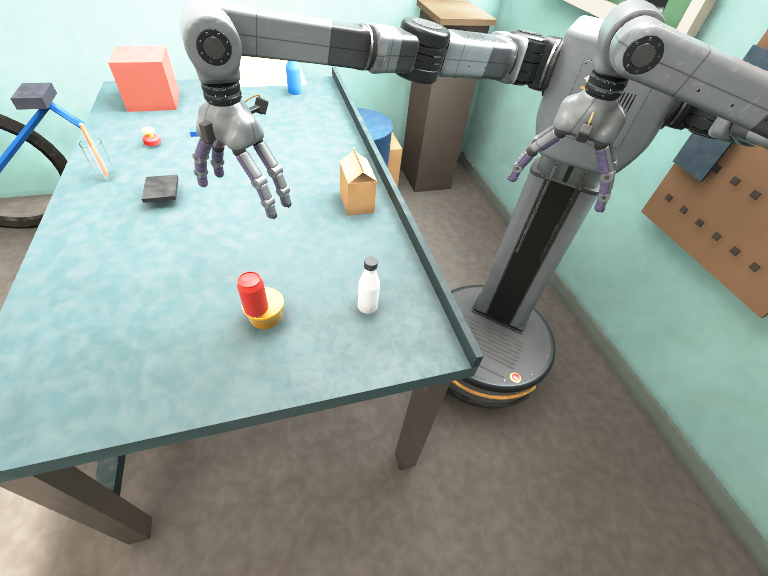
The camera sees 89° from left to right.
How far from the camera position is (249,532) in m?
1.44

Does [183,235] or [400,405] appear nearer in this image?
[183,235]

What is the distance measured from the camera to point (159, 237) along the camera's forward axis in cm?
122.5

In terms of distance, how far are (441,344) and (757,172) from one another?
121.7cm

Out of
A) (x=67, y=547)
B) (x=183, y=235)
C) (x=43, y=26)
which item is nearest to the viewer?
(x=183, y=235)

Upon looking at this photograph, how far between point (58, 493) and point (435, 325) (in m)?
1.03

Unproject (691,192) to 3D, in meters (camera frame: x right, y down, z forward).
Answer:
(1.172, -0.364, 1.495)

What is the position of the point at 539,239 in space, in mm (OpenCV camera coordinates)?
(586, -183, 1479)

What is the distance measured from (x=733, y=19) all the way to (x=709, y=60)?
1263 millimetres

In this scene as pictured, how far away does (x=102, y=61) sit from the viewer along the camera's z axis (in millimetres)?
2187

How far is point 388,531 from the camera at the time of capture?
1.48 metres

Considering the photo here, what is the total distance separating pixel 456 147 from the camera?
2790 millimetres

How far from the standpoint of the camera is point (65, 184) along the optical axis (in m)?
1.36

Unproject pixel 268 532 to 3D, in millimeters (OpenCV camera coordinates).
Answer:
(-426, 902, 1447)

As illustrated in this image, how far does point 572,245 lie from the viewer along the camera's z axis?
222.4 centimetres

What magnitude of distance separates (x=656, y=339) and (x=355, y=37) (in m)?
1.83

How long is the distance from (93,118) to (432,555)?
7.326ft

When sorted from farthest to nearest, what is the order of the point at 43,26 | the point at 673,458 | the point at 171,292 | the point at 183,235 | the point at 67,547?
the point at 43,26, the point at 673,458, the point at 67,547, the point at 183,235, the point at 171,292

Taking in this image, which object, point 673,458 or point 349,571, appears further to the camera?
point 673,458

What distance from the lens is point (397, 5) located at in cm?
237.5

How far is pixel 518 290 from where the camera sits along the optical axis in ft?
5.52

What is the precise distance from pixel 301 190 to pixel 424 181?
1.66 m

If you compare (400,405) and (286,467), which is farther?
(400,405)
